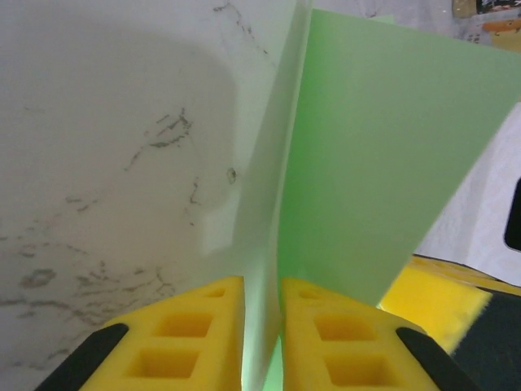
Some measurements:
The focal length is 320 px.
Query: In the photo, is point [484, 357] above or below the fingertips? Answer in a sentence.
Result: In the photo, point [484, 357] is below the fingertips.
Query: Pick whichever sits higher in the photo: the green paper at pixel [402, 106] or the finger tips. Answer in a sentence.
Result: The green paper at pixel [402, 106] is higher in the photo.
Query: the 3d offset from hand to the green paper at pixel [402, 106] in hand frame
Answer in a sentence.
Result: Seen from the gripper's frame, the fingertips reach the green paper at pixel [402, 106] by moving 0.039 meters right, 0.050 meters up and 0.023 meters forward.
